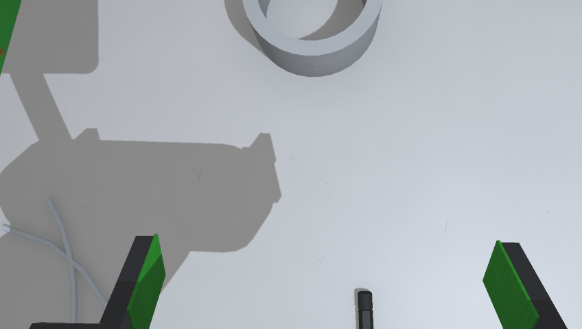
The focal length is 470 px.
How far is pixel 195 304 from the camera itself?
345mm

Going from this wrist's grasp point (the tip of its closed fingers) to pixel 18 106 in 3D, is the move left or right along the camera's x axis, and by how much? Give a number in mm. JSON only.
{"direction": "left", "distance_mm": 229}

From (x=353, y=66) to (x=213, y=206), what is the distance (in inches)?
5.94

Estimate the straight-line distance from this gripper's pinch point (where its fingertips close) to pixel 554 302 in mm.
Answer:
266

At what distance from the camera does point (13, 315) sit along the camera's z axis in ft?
1.168

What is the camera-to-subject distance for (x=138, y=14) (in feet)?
1.228

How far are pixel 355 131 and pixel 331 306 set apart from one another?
12.9cm

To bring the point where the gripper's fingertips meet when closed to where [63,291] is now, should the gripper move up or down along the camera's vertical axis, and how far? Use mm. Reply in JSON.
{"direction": "down", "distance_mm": 70}

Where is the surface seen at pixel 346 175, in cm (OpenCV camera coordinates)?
(4.1, 0.8, 34.6)

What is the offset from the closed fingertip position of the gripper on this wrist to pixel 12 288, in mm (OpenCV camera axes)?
(-224, 69, 225)

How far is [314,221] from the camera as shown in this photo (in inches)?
13.54

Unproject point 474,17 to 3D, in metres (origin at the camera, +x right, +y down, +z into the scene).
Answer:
(0.138, -0.111, 0.350)

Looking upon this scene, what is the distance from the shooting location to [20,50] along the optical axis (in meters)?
0.380

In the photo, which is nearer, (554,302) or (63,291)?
(554,302)

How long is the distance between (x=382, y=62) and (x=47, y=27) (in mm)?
272

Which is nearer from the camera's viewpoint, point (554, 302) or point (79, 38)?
point (554, 302)

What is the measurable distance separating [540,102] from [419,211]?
0.119m

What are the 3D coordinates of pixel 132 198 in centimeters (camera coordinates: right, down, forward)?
(-12.1, 2.6, 35.8)

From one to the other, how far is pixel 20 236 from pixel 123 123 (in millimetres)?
118

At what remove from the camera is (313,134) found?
351 millimetres

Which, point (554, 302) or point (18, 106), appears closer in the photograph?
point (554, 302)

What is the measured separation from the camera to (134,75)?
36.9 cm

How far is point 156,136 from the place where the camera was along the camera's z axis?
1.187ft

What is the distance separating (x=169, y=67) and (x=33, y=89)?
0.370 feet

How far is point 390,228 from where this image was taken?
33.9cm
